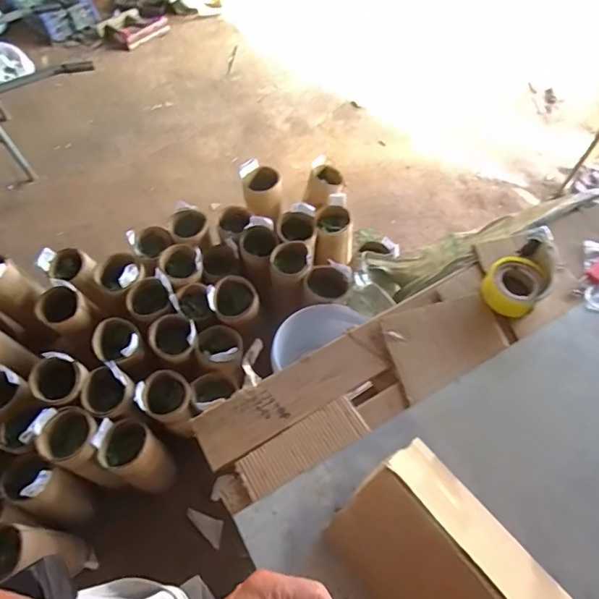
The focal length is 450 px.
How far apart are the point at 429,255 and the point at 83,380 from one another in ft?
3.130

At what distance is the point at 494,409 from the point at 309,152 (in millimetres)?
1621

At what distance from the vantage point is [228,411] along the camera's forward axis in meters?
0.738

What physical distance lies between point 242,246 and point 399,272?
0.487 metres

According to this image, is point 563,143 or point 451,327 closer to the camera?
point 451,327

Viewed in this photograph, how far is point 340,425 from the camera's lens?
0.728 meters

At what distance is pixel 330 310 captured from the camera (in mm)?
1285

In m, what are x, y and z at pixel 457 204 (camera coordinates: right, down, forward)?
(0.661, -0.398, 1.899)

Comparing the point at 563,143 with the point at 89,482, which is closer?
the point at 89,482

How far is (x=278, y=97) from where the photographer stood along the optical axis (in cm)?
217.4

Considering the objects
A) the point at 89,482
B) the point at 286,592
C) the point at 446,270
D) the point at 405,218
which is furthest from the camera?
the point at 405,218

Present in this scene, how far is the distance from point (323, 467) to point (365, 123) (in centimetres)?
185.3

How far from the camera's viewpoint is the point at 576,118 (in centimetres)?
215.4

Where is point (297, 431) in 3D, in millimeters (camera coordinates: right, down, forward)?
(-3, 211, 725)

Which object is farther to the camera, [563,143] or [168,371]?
[563,143]

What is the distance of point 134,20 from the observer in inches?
94.50

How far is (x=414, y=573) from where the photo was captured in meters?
0.516

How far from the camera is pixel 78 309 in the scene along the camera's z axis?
1297 millimetres

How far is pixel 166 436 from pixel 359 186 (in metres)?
1.259

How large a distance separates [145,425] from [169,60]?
6.560 ft

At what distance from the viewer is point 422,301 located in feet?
2.700

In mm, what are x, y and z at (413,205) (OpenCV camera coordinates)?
(478, -393, 1903)

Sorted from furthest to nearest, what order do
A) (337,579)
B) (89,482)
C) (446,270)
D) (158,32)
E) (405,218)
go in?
1. (158,32)
2. (405,218)
3. (89,482)
4. (446,270)
5. (337,579)
